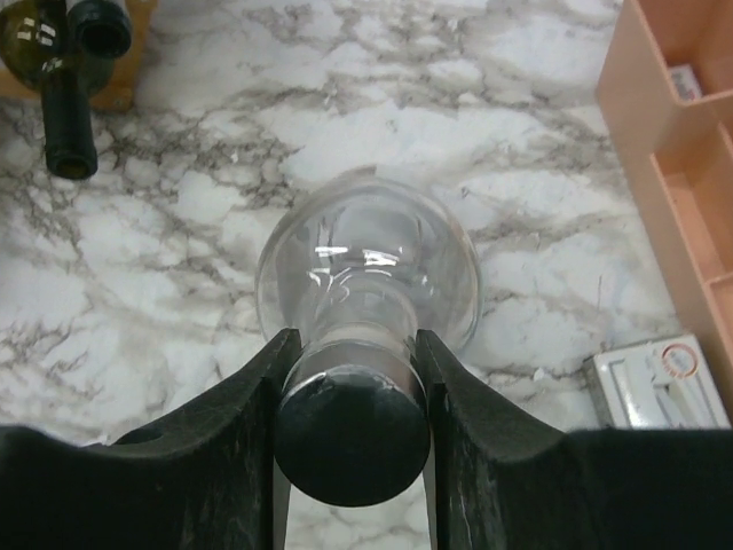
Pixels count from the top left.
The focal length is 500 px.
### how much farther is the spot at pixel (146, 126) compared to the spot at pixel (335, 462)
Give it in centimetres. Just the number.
33.3

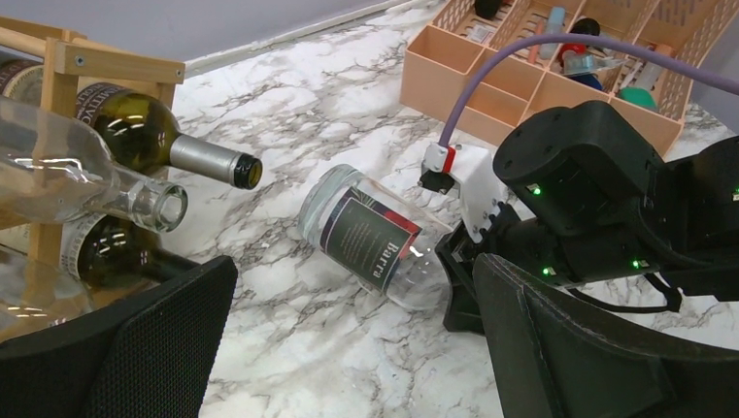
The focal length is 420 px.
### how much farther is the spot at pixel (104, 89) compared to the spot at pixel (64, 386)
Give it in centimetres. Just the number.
26.9

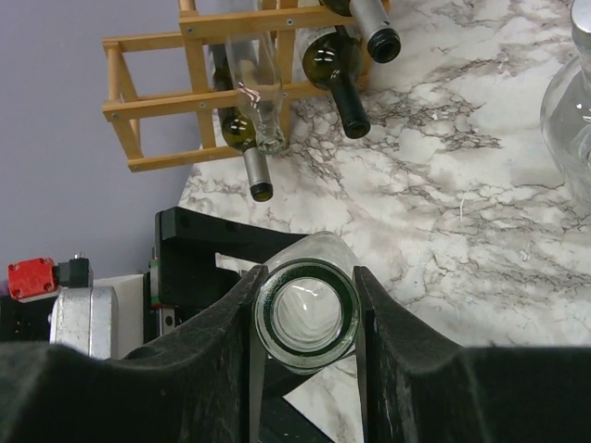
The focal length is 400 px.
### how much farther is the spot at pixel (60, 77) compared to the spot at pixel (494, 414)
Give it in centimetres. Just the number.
61.6

